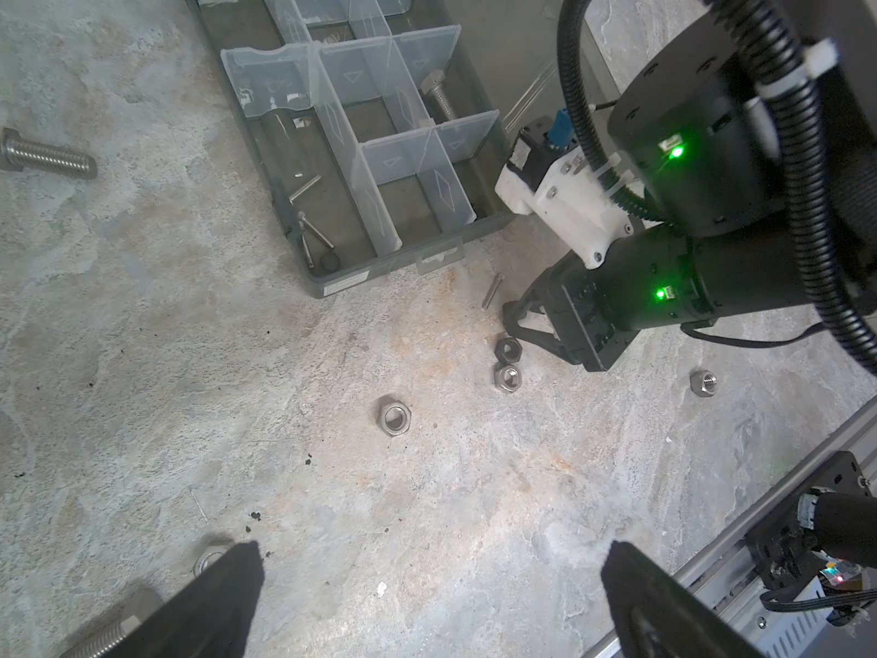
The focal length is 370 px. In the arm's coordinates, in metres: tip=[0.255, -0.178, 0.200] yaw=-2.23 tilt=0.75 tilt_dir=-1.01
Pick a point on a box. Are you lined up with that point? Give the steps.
Box: at (358, 279)
Spot straight below the gripper: (352, 482)
Offset right in the image ≈ -0.004 m
Offset up in the image ≈ 0.136 m
Image right, in the arm's axes = (cos(yaw), sin(yaw)) = (cos(-2.23), sin(-2.23)) = (-0.612, -0.790)
Image up, in the arm's axes = (-sin(yaw), cos(yaw)) = (0.790, -0.612)
Move = offset right × image right + offset up × image up = -0.004 × (-0.612, -0.790) + 0.136 × (0.790, -0.612) = (0.110, -0.080) m
Target = tip + move = (0.255, -0.178) + (0.110, -0.080) = (0.365, -0.258) m
Distance to move = √(0.110² + (-0.080)²) = 0.136 m
Lined up (within 0.02 m)? 0.136 ≥ 0.02, so no
